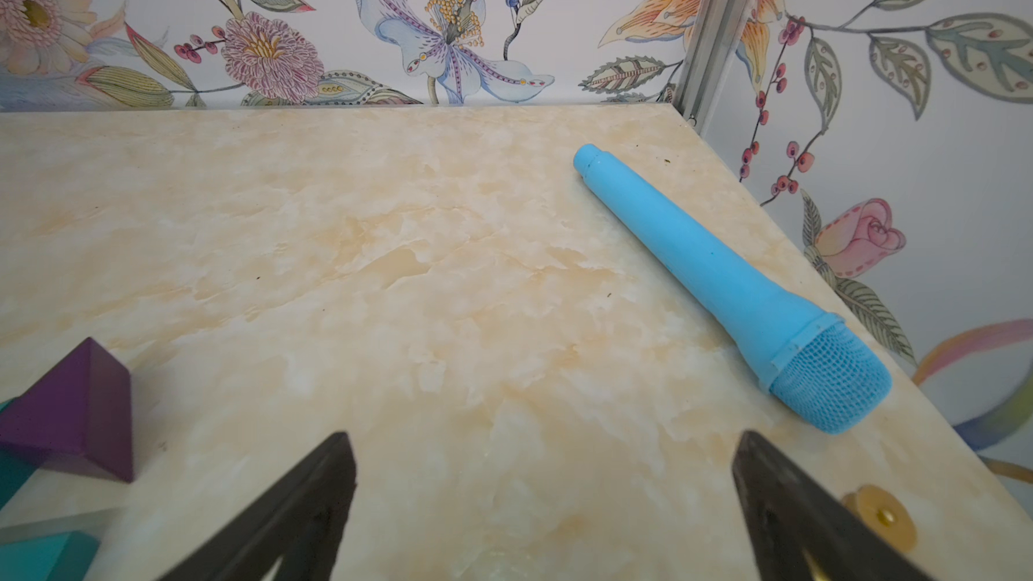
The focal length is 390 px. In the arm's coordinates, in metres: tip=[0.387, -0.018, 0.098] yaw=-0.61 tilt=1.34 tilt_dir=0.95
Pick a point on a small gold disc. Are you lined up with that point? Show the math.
Small gold disc: at (881, 516)
Going straight down, the gripper lands at: (529, 564)
Offset right in the image ~ 0.147 m
Offset up in the image ~ 0.018 m
Image right, in the arm's axes = (cos(yaw), sin(yaw)) = (cos(-0.61), sin(-0.61)) = (0.820, -0.573)
Image up, in the arm's axes = (-sin(yaw), cos(yaw)) = (0.573, 0.820)
Move = offset right * image right + offset up * image up = 0.147 * (0.820, -0.573) + 0.018 * (0.573, 0.820) = (0.131, -0.069) m
Goal = tip + move = (0.387, -0.018) + (0.131, -0.069) = (0.518, -0.087) m
Length of the move = sqrt(0.131**2 + (-0.069)**2) = 0.148 m
Lined up (within 0.02 m)? 0.148 >= 0.02, so no
